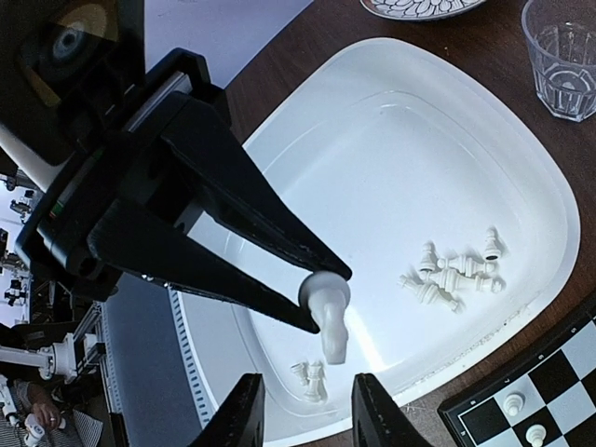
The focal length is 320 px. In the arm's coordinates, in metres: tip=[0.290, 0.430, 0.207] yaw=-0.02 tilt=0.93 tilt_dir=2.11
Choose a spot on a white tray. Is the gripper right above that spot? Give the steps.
White tray: at (392, 153)
Going straight down, the gripper lands at: (438, 344)
Gap right in the picture ~ -0.023 m
Gap up in the picture ~ 0.184 m
Picture right, in the arm's axes = (cos(yaw), sin(yaw)) = (cos(-0.02), sin(-0.02)) = (1.000, -0.020)
Picture up, in the arm's axes = (-sin(yaw), cos(yaw)) = (0.020, 1.000)
Move = gap right * picture right + gap up * picture up = -0.023 * (1.000, -0.020) + 0.184 * (0.020, 1.000) = (-0.019, 0.184) m
Target = tip + move = (0.290, 0.430) + (-0.019, 0.184) = (0.271, 0.614) m
Length of the move = sqrt((-0.019)**2 + 0.184**2) = 0.185 m
Lined up (within 0.02 m)? 0.185 >= 0.02, so no
